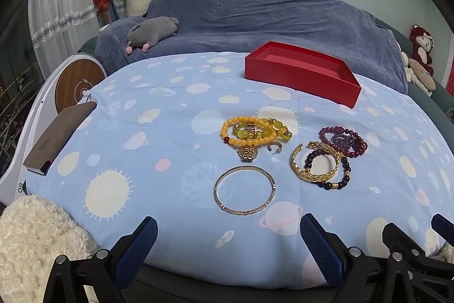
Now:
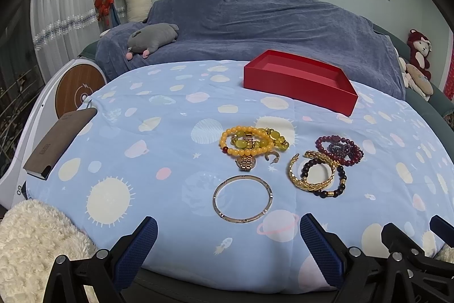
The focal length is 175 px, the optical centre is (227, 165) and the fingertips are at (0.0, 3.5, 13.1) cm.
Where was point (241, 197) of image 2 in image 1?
[243, 189]
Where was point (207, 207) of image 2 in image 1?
[208, 199]
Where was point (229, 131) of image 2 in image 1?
[230, 121]
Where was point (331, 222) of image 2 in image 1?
[335, 215]
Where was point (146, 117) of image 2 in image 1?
[145, 109]
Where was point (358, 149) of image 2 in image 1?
[362, 141]
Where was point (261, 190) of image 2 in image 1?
[264, 180]
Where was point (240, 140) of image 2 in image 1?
[242, 130]
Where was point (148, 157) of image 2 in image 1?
[148, 149]
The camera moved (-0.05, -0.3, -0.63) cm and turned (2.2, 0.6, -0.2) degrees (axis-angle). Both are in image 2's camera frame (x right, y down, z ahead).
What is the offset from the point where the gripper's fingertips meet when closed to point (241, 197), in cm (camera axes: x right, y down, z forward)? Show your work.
Same point in image 1: (243, 189)
Lens distortion: small
With the camera's turn undone = (243, 189) rotated by (-2.2, -0.6, 0.2) degrees = (241, 196)
Shift in y = 196 − 197 = -1 px, too small to triangulate
Estimated depth ≈ 17.7 cm
Right of the camera ≈ 1.5 cm
Down from the camera ≈ 3.4 cm
From the fingertips = (right, down, depth) − fingertips = (1.5, 3.4, 17.7) − (0.0, 3.5, 13.1) = (1.5, -0.1, 4.6) cm
Would closing now pinch that exact spot? no
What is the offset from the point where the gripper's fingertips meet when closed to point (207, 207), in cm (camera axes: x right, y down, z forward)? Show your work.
Same point in image 1: (208, 199)
Lens distortion: small
With the camera's turn undone = (208, 199) rotated by (-2.2, -0.6, 0.2) degrees = (206, 206)
Shift in x = 206 − 207 = -1 px, too small to triangulate
Estimated depth ≈ 17.1 cm
Right of the camera = (x − centre x) × depth / focal length = (207 − 227) × 17.1 / 175 = -2.0 cm
Down from the camera = (y − centre y) × depth / focal length = (207 − 165) × 17.1 / 175 = 4.1 cm
From the fingertips = (right, down, depth) − fingertips = (-2.0, 4.1, 17.1) − (0.0, 3.5, 13.1) = (-2.0, 0.6, 4.0) cm
Would closing now pinch that exact spot? no
